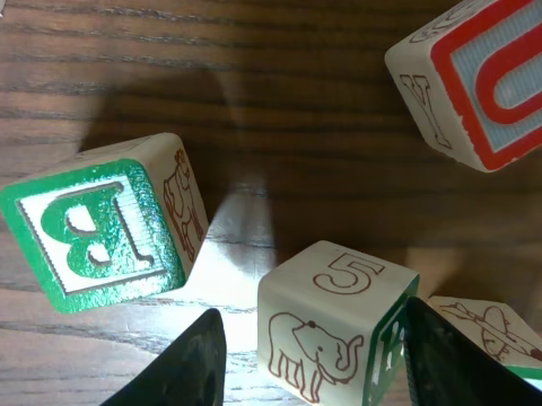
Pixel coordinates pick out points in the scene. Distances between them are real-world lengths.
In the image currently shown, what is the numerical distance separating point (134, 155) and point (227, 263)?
50 millimetres

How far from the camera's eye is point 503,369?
0.058 meters

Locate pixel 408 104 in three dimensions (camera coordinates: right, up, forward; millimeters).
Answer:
(36, 26, 94)

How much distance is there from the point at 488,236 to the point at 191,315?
98 mm

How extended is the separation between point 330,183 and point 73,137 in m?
0.071

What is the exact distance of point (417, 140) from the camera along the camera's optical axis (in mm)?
100

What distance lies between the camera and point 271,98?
0.098 m

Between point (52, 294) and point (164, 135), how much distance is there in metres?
0.044

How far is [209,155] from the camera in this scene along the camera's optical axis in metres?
0.103

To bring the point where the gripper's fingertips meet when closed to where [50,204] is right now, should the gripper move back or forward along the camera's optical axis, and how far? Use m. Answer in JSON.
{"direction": "back", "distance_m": 0.020}

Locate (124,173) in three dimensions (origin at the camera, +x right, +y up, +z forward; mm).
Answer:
(-28, 6, 73)

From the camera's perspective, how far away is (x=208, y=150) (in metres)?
0.103

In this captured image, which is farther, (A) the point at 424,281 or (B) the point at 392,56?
(A) the point at 424,281

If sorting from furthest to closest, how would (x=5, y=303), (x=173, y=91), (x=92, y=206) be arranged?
(x=5, y=303) > (x=173, y=91) > (x=92, y=206)

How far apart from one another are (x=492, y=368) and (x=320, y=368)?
0.039 m

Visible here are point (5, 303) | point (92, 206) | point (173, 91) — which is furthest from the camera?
point (5, 303)

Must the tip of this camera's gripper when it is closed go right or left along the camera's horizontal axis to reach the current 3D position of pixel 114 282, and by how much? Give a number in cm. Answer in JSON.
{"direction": "left", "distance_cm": 4.1}

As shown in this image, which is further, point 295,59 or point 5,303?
point 5,303

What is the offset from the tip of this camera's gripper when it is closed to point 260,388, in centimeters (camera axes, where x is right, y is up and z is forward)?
(-1.2, -3.2, 3.6)

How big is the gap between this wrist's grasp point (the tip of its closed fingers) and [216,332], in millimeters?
22

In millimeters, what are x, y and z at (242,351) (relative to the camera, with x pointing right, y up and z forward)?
(-9, -50, 126)

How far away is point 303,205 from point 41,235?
0.063 metres

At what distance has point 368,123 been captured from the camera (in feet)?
0.325

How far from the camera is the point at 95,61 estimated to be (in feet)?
0.314

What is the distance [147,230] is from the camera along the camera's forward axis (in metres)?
0.077

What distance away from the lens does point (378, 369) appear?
0.085 m

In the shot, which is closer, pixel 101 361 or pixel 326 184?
pixel 326 184
